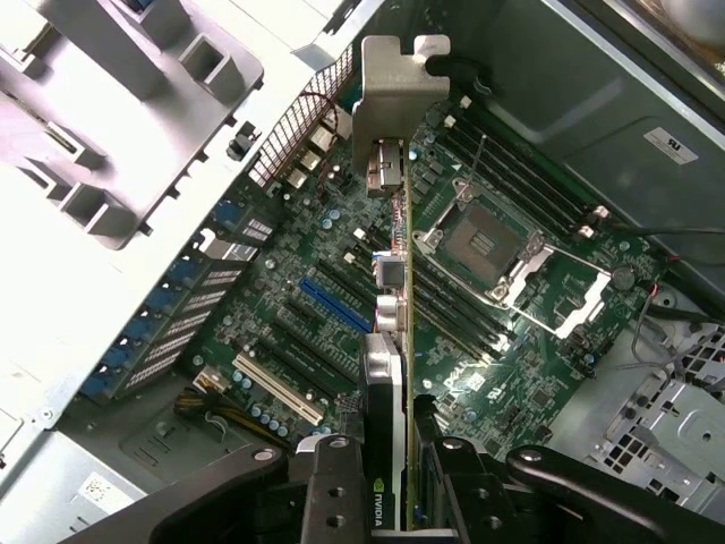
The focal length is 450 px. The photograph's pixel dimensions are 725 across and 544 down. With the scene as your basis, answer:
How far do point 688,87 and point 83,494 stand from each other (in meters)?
0.37

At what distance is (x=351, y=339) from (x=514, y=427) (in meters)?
0.16

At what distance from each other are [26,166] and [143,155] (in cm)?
8.7

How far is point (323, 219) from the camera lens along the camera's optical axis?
14.50 inches

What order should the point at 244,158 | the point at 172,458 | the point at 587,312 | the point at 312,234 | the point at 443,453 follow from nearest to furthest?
the point at 443,453, the point at 244,158, the point at 172,458, the point at 587,312, the point at 312,234

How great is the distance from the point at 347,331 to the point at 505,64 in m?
0.23

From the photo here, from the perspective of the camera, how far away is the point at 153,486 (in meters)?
0.23

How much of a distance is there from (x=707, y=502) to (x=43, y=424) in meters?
0.42

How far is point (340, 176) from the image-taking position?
367 millimetres

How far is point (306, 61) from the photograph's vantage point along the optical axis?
0.723ft

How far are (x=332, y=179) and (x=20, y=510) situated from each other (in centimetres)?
28.6

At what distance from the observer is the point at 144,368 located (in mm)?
287

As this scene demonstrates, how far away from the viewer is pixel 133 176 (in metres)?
0.38

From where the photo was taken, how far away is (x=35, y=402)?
8.65 inches

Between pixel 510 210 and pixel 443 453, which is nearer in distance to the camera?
pixel 443 453

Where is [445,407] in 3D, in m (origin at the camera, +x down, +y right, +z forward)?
(0.110, 0.071, 0.376)

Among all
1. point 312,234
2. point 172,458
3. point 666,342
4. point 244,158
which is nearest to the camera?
point 244,158

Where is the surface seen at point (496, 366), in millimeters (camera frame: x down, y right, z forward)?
(75, 115, 377)

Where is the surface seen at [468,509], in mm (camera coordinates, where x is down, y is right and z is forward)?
(43, 20, 82)

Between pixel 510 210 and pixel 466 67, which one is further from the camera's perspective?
pixel 510 210

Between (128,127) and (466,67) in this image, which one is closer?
(466,67)

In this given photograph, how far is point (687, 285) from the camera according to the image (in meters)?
0.39

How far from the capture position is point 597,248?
0.38 metres
